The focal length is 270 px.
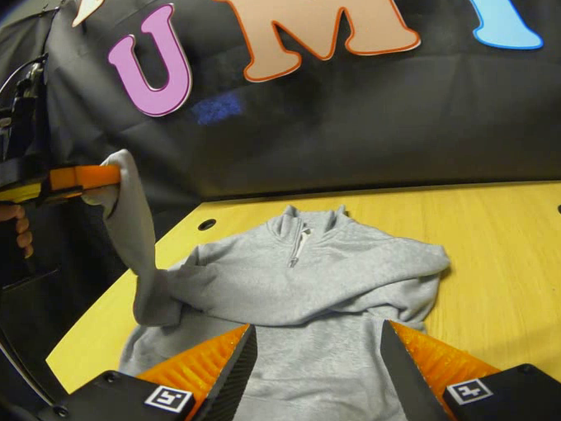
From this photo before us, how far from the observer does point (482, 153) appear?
41.9cm

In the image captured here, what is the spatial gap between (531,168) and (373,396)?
1.946 ft

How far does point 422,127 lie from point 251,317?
1.598ft

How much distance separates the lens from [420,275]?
11.01 inches

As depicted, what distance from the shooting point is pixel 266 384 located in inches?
8.93

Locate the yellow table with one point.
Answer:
(544, 285)

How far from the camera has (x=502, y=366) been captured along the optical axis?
0.155 meters

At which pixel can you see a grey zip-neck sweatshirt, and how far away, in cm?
[313, 309], 30.6 cm

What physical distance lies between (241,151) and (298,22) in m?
0.361

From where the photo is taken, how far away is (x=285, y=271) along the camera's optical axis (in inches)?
16.20

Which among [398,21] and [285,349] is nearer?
[285,349]

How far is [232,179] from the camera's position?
688mm

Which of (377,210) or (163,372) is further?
(377,210)

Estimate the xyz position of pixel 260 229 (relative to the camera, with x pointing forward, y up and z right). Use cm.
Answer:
(53.6, -4.2, -4.1)

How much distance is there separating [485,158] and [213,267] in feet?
1.955

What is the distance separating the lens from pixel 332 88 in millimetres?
465

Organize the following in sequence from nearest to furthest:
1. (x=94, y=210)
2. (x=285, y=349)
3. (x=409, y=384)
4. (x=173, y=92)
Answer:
(x=409, y=384)
(x=285, y=349)
(x=173, y=92)
(x=94, y=210)

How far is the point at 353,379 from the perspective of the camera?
214 mm

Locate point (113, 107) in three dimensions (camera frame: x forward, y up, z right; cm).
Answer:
(59.0, 32.8, -48.5)

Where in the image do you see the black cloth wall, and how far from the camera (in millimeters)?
(362, 128), 494 millimeters
